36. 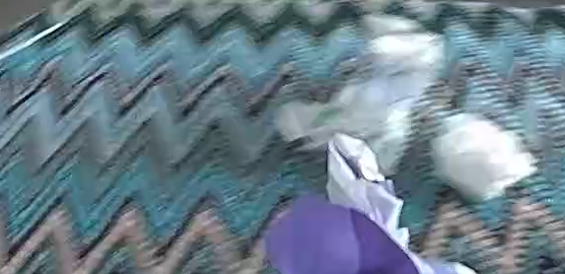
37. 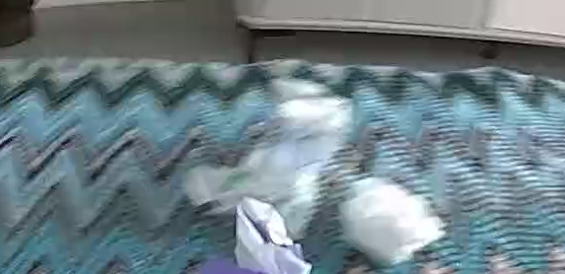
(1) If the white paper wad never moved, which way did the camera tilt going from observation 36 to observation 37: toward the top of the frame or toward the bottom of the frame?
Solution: Toward the top of the frame
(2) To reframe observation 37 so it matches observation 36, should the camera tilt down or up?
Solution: Down
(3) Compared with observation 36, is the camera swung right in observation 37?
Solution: Yes
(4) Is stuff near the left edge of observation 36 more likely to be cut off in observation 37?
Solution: Yes
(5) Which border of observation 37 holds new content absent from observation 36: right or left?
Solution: Right
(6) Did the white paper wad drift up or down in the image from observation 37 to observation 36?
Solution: Up
